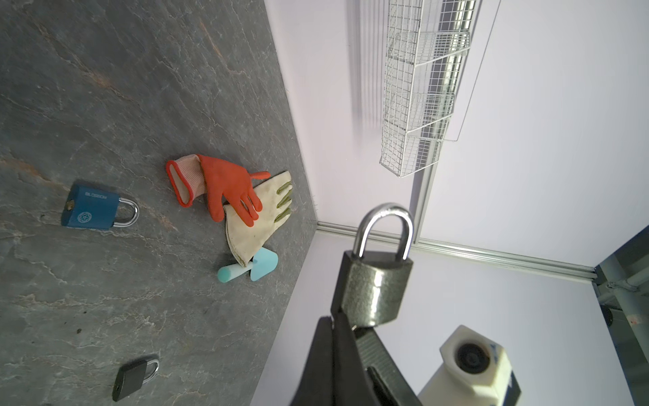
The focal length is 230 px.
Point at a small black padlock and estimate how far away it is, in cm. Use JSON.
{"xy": [129, 381], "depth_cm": 28.2}
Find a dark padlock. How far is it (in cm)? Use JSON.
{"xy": [373, 275], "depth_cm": 9.7}
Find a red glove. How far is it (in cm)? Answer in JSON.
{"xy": [228, 182], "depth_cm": 38.1}
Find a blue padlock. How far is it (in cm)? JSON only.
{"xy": [91, 205], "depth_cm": 22.5}
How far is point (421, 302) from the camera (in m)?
0.760
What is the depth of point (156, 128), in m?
0.290
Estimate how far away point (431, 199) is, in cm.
72.9
